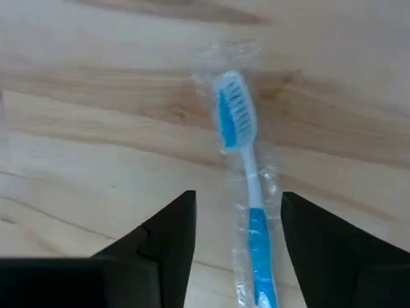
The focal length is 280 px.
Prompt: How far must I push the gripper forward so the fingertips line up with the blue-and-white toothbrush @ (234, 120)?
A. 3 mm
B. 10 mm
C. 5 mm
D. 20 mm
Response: D

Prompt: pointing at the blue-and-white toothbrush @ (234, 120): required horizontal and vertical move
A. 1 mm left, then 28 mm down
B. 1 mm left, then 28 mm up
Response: B

